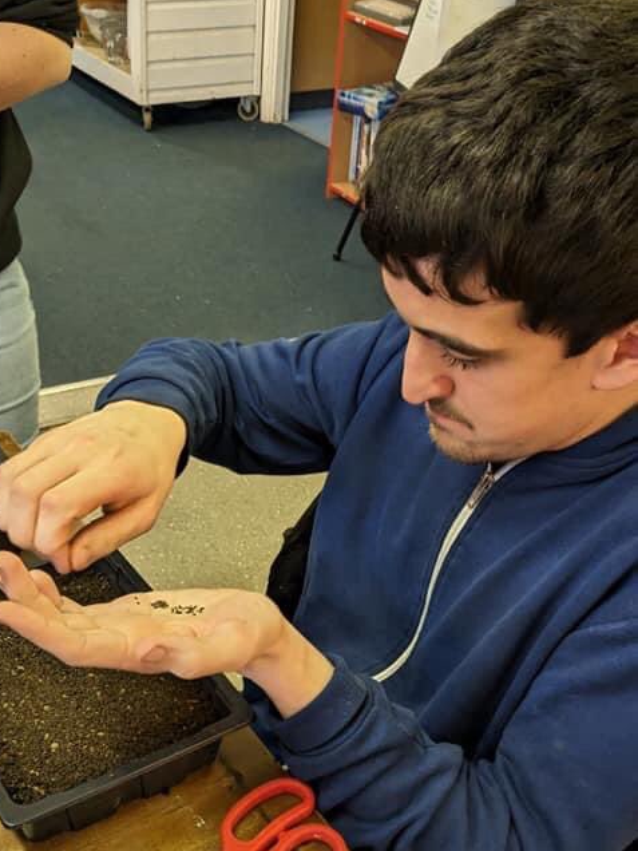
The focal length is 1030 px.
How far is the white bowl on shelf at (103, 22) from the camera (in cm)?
433.2
